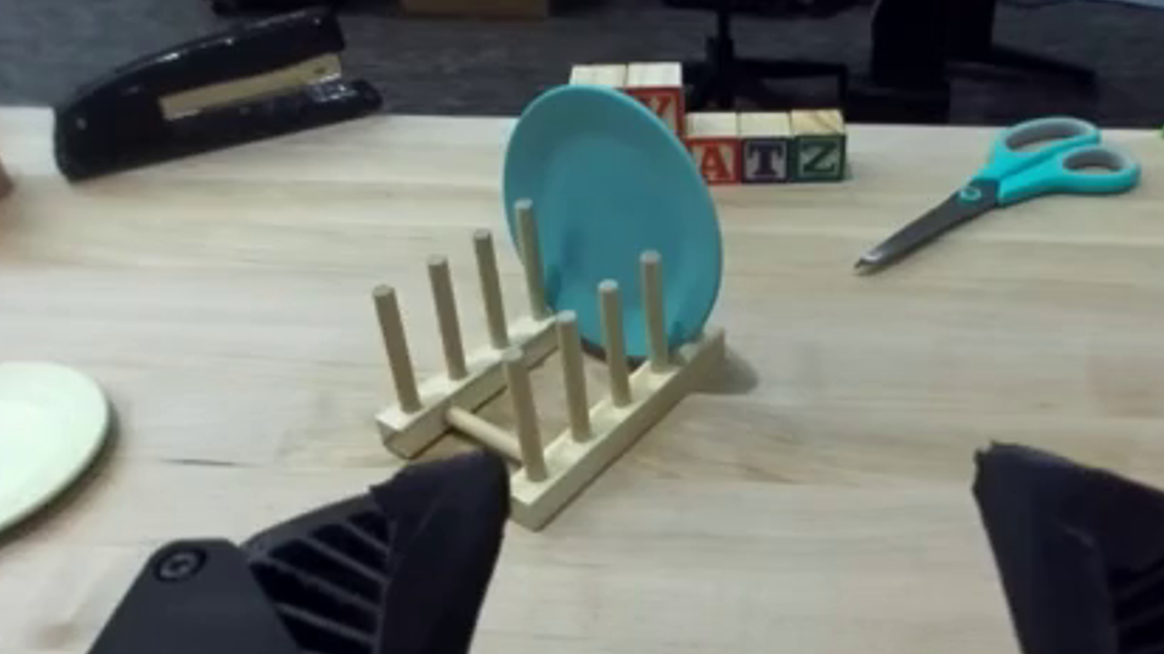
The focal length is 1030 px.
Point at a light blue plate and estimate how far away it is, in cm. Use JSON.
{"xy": [601, 170], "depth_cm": 41.3}
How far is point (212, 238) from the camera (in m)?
0.542
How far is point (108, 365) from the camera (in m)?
0.460
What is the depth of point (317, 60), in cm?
63.0
